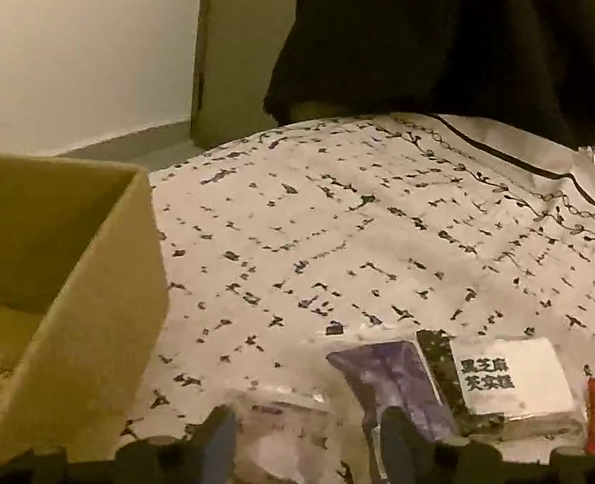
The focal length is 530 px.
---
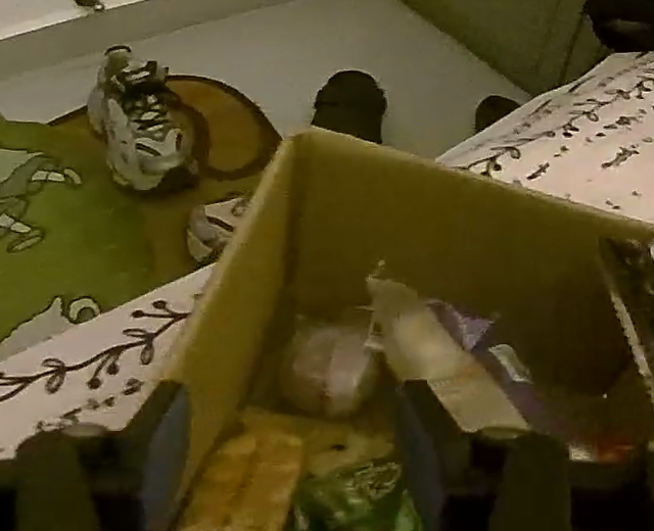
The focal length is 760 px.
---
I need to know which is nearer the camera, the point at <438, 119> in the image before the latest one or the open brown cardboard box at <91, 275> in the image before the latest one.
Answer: The open brown cardboard box at <91, 275> in the image before the latest one is closest.
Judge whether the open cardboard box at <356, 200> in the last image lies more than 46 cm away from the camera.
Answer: No
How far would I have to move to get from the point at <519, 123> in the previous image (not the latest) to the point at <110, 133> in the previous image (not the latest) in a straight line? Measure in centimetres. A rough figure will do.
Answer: approx 118 cm
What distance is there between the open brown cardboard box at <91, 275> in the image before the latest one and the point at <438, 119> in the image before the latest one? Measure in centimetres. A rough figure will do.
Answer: About 44 cm apart.
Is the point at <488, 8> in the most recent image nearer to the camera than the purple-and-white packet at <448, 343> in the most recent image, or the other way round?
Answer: The purple-and-white packet at <448, 343> in the most recent image is closer.
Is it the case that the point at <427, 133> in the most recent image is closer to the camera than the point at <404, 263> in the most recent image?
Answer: No
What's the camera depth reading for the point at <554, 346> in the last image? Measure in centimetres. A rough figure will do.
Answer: I'd say 29 cm.
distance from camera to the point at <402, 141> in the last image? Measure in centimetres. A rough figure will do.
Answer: The depth is 118 cm.
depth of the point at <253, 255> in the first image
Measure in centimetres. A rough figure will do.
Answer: Somewhere near 32 cm.
